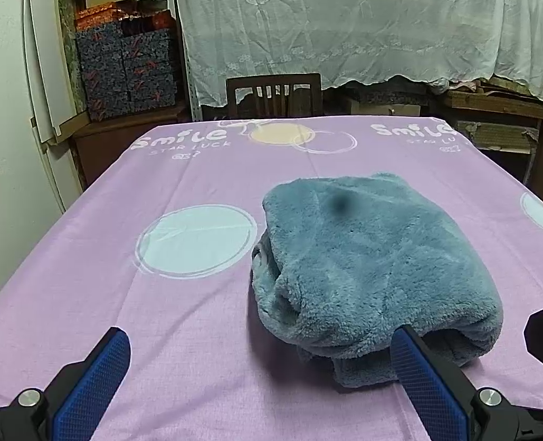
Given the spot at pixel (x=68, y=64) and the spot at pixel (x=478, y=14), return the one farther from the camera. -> The spot at pixel (x=68, y=64)
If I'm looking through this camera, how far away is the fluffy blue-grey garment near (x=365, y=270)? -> 0.217 m
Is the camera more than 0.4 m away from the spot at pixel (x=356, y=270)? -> No
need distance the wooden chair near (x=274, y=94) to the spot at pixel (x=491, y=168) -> 0.775 m
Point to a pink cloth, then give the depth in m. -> (x=181, y=328), 0.272 m
